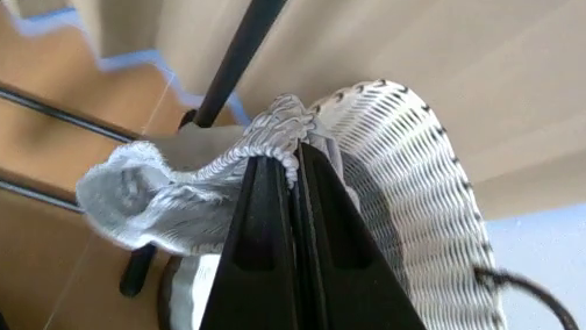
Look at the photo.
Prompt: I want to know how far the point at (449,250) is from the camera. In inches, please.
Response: It's about 19.7 in away.

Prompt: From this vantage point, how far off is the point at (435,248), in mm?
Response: 525 mm or so.

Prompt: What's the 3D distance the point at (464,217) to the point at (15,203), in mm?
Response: Somewhere around 707 mm.

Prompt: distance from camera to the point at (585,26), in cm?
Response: I'd say 49.6 cm.

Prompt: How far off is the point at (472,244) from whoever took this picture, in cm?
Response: The point at (472,244) sits about 47.0 cm away.

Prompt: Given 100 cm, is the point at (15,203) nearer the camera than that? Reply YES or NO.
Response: YES

